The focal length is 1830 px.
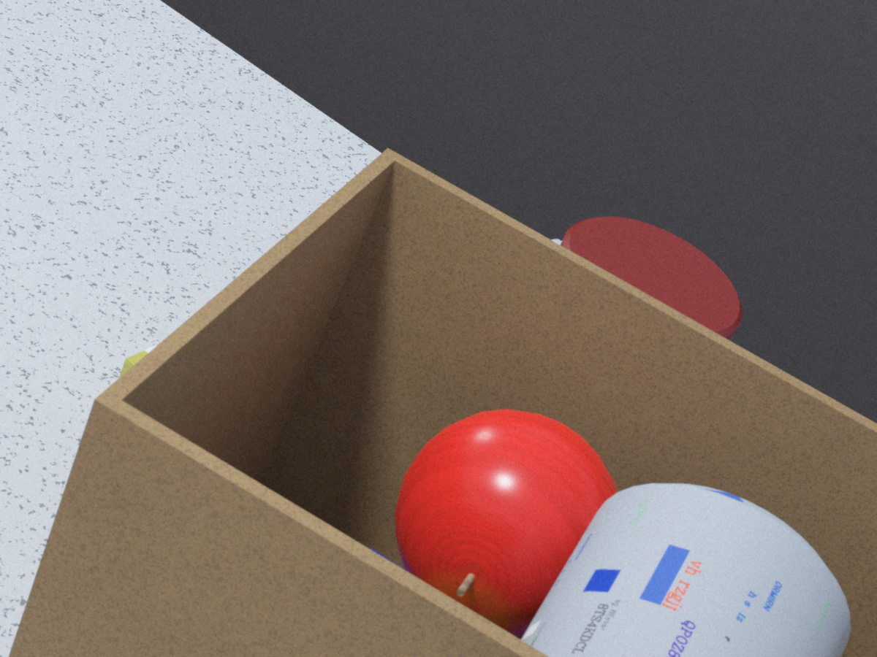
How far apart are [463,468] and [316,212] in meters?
0.099

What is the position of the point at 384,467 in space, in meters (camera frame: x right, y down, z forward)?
(-0.021, 0.055, 0.722)

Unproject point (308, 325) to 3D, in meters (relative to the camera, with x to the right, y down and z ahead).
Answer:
(-0.048, -0.001, 0.674)

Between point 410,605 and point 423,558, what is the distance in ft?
0.391

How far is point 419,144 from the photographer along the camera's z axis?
1331 millimetres

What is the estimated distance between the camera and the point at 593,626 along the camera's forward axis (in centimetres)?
52.3

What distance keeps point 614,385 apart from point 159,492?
0.214 metres

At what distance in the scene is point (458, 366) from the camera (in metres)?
0.688

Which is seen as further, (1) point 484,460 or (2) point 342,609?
(1) point 484,460

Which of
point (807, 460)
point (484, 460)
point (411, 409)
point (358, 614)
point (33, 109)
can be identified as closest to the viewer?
point (358, 614)

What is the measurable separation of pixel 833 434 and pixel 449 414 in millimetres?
146

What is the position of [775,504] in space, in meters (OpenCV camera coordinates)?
(0.121, 0.063, 0.661)

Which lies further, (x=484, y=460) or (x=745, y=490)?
(x=745, y=490)

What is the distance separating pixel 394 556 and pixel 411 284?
12.4 centimetres

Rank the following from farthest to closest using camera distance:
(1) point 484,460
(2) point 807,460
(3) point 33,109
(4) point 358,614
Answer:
(3) point 33,109 → (2) point 807,460 → (1) point 484,460 → (4) point 358,614

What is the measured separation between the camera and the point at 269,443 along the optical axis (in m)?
0.724

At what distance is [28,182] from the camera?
0.868 metres

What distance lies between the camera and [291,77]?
1.371 meters

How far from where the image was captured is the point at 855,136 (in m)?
1.154

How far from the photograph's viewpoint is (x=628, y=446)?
675mm

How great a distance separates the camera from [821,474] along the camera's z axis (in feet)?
2.129

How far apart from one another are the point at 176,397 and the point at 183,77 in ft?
1.541
